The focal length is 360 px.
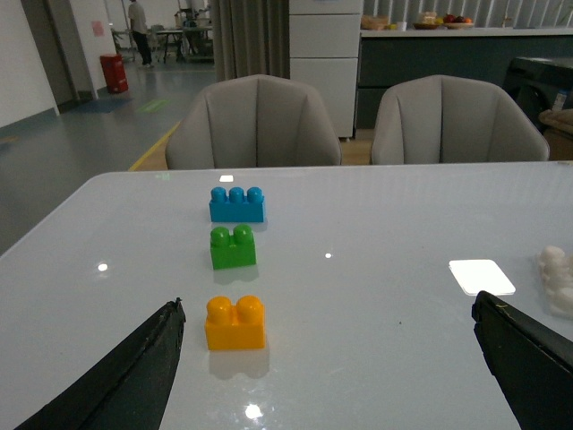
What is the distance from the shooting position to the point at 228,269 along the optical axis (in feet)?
1.74

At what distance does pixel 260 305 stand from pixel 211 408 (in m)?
0.11

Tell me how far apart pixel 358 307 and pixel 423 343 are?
0.287 ft

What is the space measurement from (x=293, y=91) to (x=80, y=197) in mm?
604

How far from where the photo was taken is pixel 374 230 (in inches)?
24.29

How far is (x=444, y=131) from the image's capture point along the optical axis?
1.03 m

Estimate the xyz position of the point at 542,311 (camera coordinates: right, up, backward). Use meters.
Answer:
(0.317, -0.113, -0.439)

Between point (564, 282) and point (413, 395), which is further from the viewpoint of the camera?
point (564, 282)

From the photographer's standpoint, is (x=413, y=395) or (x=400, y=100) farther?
(x=400, y=100)

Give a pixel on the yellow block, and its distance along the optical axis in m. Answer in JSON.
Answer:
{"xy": [235, 323], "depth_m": 0.378}

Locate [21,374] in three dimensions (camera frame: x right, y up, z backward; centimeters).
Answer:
(-28.7, -16.6, -38.4)

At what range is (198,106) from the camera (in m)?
1.01

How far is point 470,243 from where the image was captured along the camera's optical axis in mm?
574

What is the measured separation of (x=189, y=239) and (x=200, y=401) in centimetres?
30.4

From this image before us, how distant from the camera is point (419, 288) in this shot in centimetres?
48.4

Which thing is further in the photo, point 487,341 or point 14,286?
point 14,286

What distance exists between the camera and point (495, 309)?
90 mm

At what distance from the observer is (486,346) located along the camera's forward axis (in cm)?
9.4
